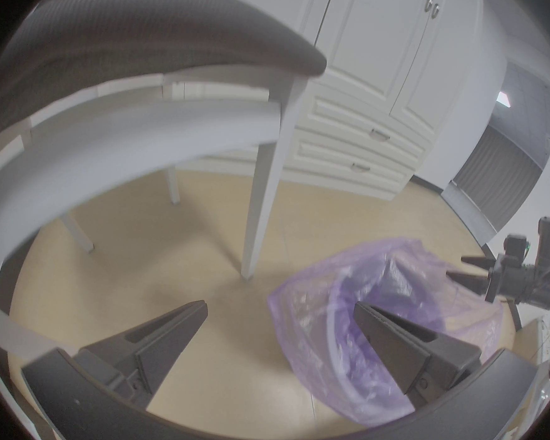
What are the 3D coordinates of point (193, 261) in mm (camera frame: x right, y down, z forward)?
(-216, 108, 393)

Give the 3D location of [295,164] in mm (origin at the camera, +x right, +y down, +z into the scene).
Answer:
(90, -252, 707)

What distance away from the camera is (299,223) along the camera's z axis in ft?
1.935

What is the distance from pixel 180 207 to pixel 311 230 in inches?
18.55

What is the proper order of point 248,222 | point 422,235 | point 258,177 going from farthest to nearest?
point 422,235, point 248,222, point 258,177

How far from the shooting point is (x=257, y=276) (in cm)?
41.1

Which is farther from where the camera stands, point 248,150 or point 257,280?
point 248,150

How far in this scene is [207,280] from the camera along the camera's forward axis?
368 mm

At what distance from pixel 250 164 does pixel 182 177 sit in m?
0.303

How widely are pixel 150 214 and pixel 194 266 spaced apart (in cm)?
25.8

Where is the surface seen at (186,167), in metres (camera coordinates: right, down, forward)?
(-0.398, -0.240, 0.660)

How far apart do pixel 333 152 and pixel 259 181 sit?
60.1 cm

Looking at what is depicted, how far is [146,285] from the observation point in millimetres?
315

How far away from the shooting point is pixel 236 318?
324mm

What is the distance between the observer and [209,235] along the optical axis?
46.5cm

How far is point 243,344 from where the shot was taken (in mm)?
287

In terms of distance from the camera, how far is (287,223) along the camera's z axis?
580 millimetres

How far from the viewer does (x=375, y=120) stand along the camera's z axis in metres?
0.550

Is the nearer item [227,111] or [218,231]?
[227,111]

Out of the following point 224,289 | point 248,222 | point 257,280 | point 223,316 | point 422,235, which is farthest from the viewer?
point 422,235

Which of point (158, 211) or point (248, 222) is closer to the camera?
point (248, 222)

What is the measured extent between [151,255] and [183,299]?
159mm

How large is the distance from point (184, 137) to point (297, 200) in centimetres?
62.5
